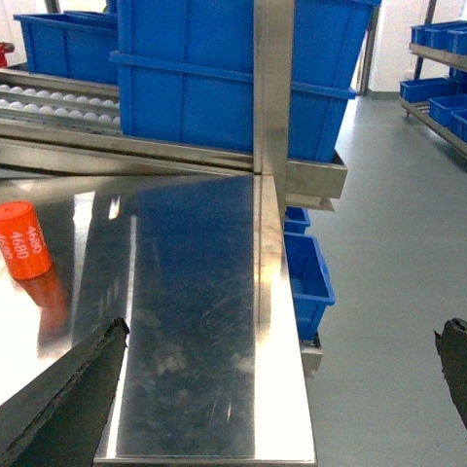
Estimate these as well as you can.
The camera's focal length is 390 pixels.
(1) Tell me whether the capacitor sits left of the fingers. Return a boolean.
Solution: true
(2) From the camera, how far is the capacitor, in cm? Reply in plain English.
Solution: About 44.3 centimeters from the camera.
